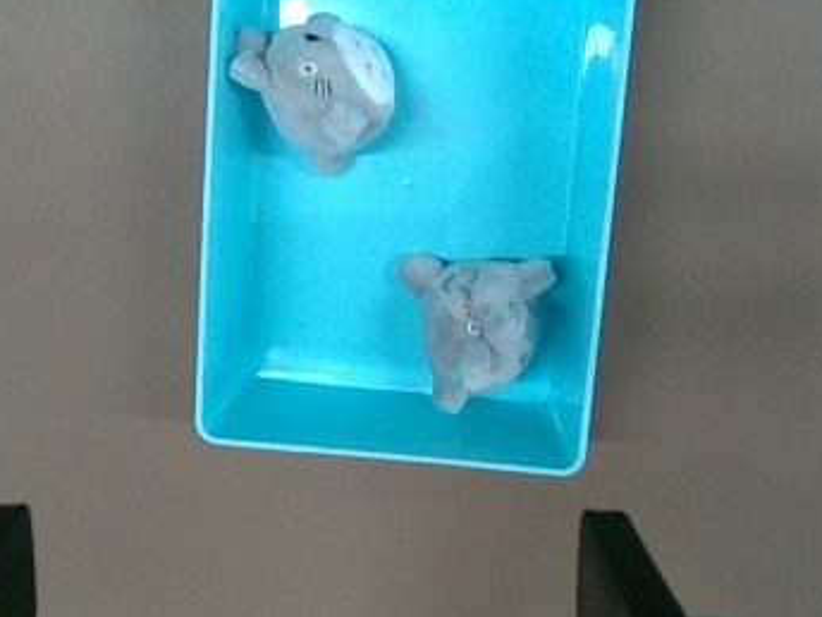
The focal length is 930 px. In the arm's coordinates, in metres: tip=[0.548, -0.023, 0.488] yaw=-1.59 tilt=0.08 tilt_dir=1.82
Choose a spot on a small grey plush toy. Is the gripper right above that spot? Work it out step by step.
Small grey plush toy: at (321, 72)
Spot straight below the gripper: (403, 225)
Error right in the picture ≈ -0.046 m
Error up in the picture ≈ 0.103 m
Picture right, in the arm's axes = (cos(yaw), sin(yaw)) = (cos(-1.59), sin(-1.59)) = (-0.019, -1.000)
Picture up, in the arm's axes = (-sin(yaw), cos(yaw)) = (1.000, -0.019)
Move = error right · picture right + error up · picture up = -0.046 · (-0.019, -1.000) + 0.103 · (1.000, -0.019) = (0.104, 0.044) m
Goal = tip + move = (0.548, -0.023) + (0.104, 0.044) = (0.652, 0.021) m
Distance to move = √(0.104² + 0.044²) = 0.113 m
Lined up (within 0.02 m)? 0.113 ≥ 0.02, so no
